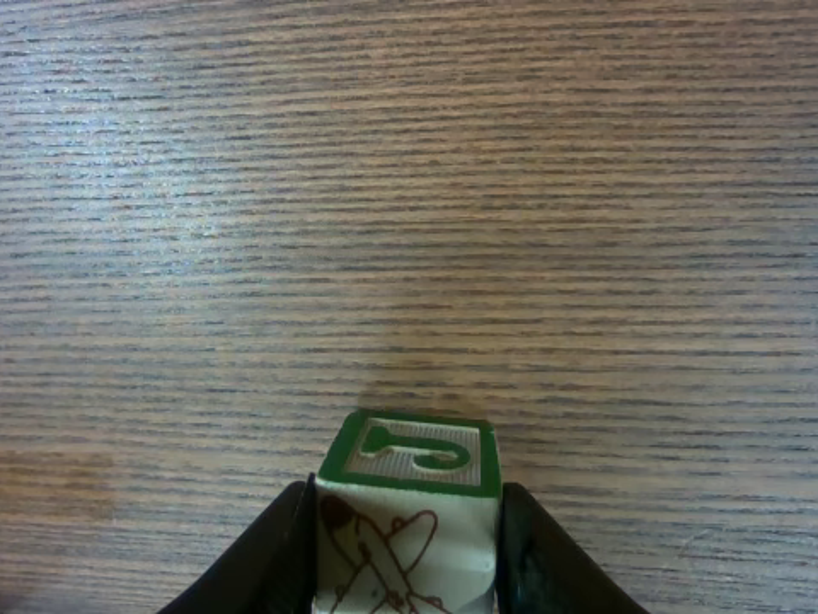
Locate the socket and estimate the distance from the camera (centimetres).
This photo doesn't show any socket.
